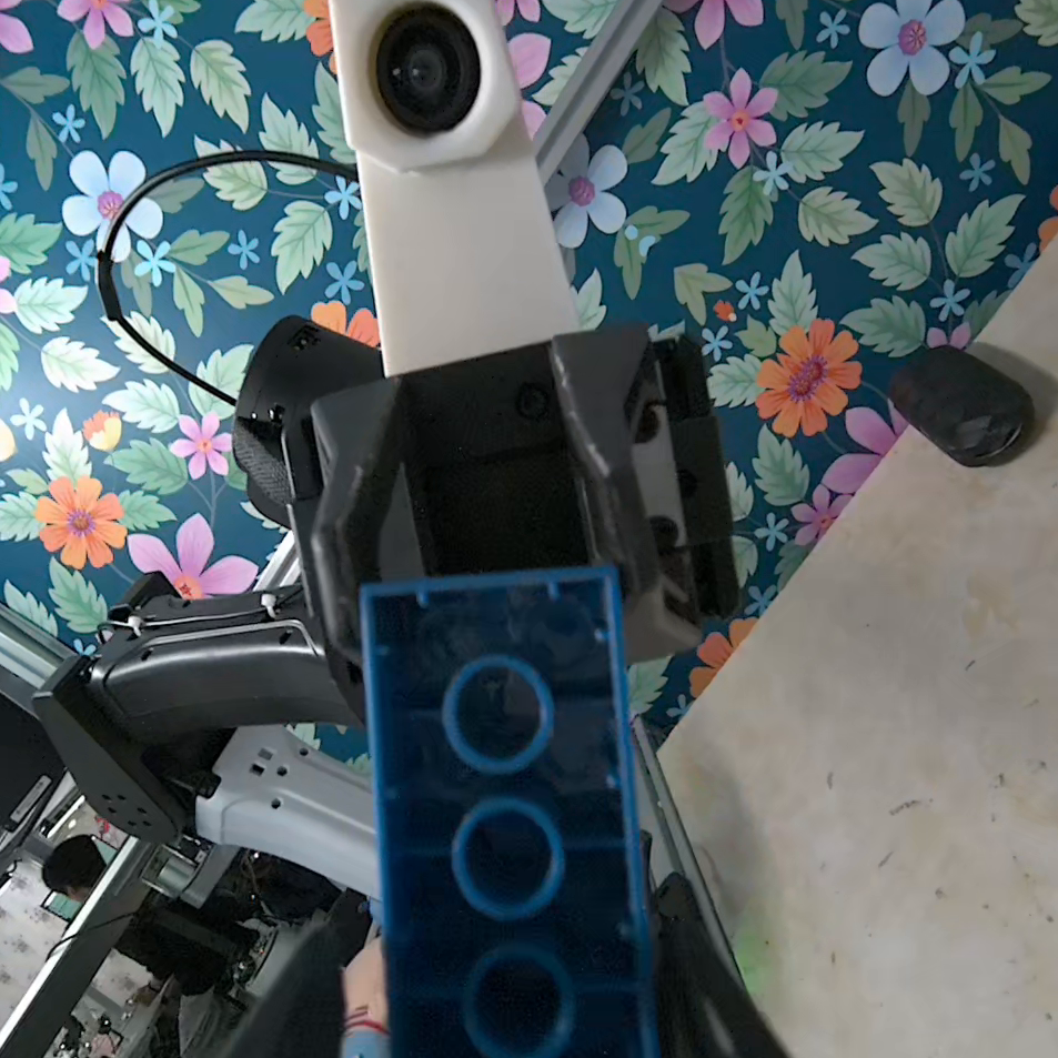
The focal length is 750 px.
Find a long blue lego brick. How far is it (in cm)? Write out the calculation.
Position in the image: (492, 657)
Opposite edges: (383, 877), (641, 859)
Size in pixels = √((641 − 383)² + (877 − 859)²) = 259 px
Physical size ≈ 3.1 cm
Depth = focal length × physical size ÷ size in pixels = 750 × 3.1 ÷ 259 = 9.0 cm
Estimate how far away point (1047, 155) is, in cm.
65.2
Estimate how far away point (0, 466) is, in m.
0.726
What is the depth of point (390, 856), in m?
0.092
